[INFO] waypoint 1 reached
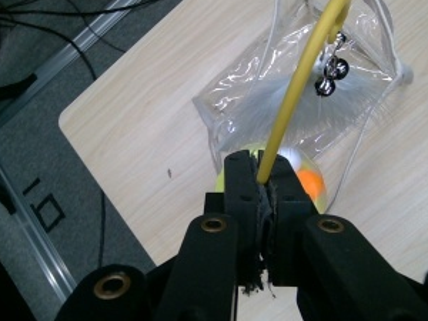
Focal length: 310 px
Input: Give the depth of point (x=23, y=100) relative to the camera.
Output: Approximately 136.3 cm.
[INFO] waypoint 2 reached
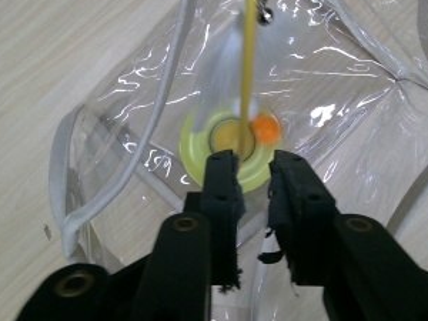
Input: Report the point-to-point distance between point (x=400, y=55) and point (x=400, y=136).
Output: Approximately 7.9 cm.
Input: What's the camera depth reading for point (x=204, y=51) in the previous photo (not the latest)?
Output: Approximately 52.0 cm.
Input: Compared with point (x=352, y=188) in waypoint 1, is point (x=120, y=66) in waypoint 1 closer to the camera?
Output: No.
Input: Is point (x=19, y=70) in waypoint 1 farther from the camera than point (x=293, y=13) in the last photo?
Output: Yes.
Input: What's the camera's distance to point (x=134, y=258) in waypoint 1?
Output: Approximately 118.9 cm.
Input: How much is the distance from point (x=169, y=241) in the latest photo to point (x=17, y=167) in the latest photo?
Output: Approximately 31.5 cm.
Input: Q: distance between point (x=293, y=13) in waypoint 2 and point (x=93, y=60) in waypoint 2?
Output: Approximately 20.2 cm.
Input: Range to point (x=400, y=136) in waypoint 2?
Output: Approximately 29.6 cm.
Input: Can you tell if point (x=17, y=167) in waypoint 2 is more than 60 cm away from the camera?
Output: No.
